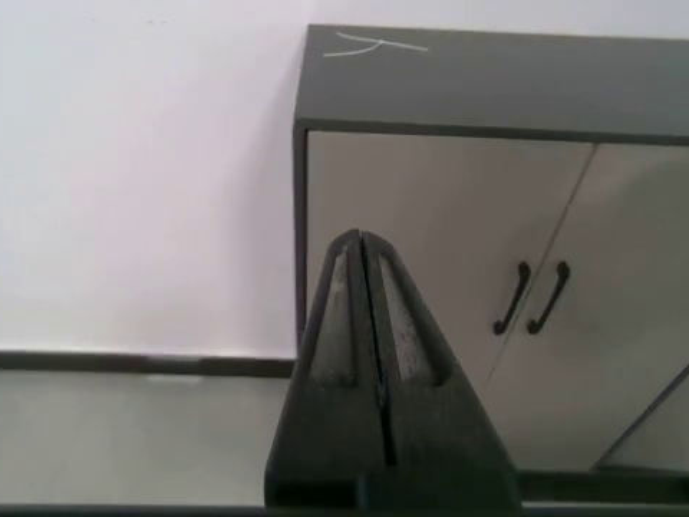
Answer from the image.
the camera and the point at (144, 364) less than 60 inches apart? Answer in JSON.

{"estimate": true}

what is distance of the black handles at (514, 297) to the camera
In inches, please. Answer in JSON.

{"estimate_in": 17.8}

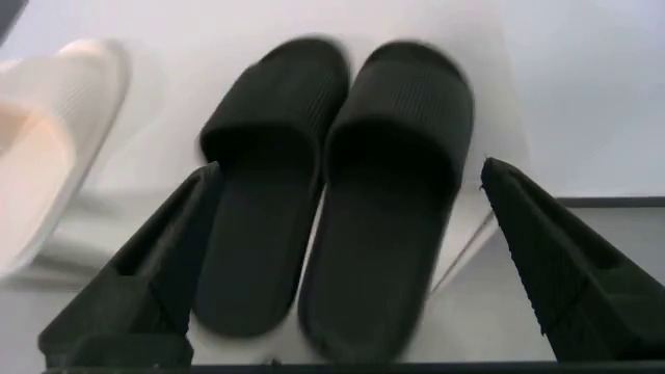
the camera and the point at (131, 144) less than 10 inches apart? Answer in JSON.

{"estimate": false}

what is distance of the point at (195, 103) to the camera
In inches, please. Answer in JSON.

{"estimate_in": 12.8}

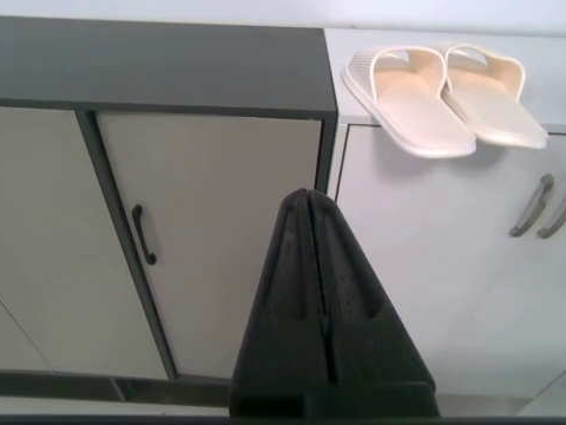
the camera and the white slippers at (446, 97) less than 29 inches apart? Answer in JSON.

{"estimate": true}

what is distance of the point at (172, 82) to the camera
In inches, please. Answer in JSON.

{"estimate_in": 14.7}

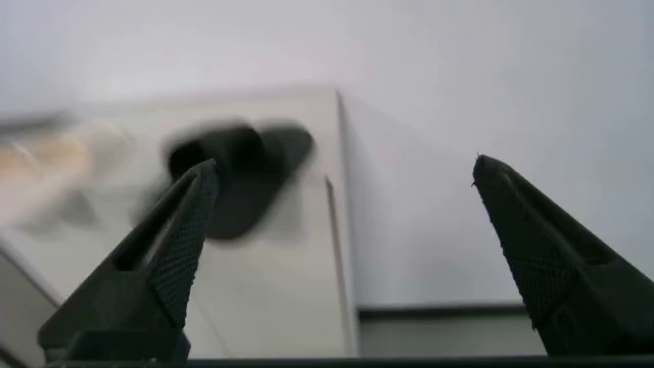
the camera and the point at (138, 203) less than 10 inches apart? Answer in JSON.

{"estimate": false}

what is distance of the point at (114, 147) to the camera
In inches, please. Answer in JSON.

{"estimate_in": 22.0}

